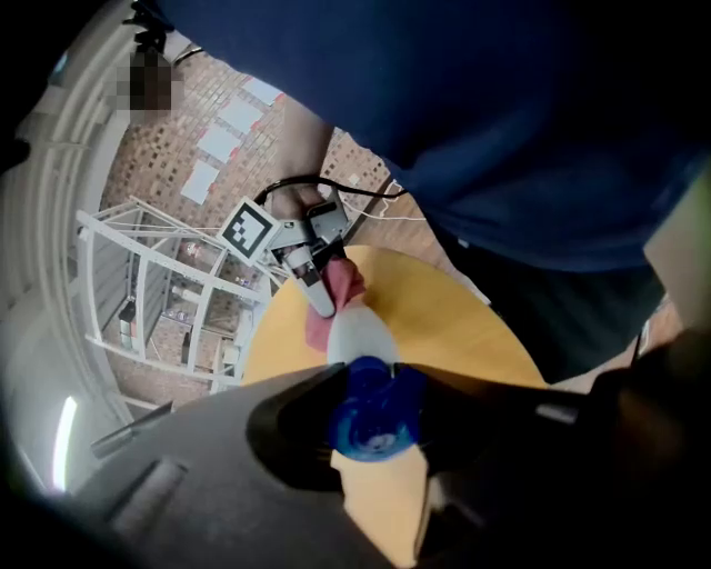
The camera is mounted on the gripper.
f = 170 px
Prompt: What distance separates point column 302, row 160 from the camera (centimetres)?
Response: 18

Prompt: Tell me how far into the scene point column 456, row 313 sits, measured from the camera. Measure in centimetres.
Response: 19

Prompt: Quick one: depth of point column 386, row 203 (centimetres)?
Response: 155

